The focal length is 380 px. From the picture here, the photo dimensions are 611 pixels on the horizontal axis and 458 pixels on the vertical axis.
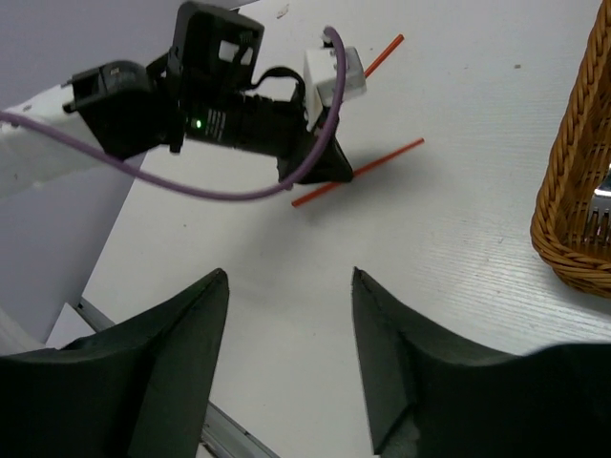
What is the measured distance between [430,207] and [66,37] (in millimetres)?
760

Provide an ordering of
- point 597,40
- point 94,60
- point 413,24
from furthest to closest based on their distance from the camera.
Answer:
1. point 94,60
2. point 413,24
3. point 597,40

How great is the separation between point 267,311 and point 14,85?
638 millimetres

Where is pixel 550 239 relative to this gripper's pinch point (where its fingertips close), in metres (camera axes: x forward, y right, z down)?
(0.121, 0.185, -0.013)

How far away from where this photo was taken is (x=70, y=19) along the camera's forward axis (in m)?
0.713

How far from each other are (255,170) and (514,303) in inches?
15.96

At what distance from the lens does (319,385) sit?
0.404 meters

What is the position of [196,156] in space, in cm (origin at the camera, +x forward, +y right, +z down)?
(70.3, -20.6, -14.7)

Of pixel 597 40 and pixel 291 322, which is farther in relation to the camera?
pixel 291 322

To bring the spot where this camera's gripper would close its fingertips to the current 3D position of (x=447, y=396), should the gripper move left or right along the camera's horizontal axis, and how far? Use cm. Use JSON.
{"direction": "right", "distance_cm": 2.6}

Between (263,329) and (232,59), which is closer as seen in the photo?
(232,59)

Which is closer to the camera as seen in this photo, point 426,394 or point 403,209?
point 426,394

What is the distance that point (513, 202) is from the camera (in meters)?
0.354

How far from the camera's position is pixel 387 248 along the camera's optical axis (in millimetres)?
413

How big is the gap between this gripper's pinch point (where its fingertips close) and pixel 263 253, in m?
0.372

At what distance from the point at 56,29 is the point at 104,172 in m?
0.278

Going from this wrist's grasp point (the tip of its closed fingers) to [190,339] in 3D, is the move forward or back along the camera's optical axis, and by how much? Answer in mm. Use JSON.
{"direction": "back", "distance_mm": 50}

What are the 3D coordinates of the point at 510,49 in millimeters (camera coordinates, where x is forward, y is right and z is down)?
(409, 227, -206)

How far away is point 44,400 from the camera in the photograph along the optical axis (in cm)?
4.9

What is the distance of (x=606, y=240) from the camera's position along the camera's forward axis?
0.966 feet

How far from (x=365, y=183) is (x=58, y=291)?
71.3 cm

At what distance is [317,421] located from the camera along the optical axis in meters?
0.391

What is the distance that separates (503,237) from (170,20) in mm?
861

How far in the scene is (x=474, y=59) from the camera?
43.0 centimetres

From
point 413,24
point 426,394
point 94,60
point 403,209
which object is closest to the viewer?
point 426,394

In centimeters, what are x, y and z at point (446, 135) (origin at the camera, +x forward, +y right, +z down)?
(41.9, 15.8, -11.2)

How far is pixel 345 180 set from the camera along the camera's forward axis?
0.459 m
